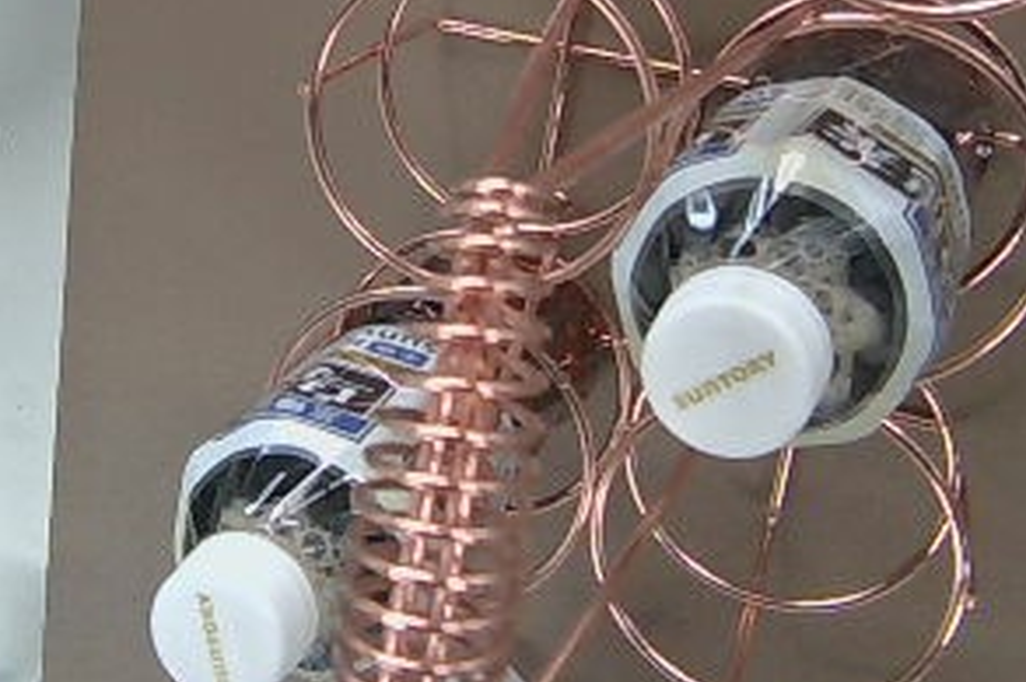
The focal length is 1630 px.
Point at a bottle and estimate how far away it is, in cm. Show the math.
Location: (789, 264)
Endpoints: (686, 147), (944, 345)
Size in the image = √((944 - 686)² + (345 - 147)²) = 325 px
Physical size ≈ 6.1 cm
Distance from the camera = focal length · physical size / size in the image = 1630 · 6.1 / 325 = 30.6 cm
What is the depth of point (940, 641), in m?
0.48
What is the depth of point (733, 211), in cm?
30.9
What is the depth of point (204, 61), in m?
0.53
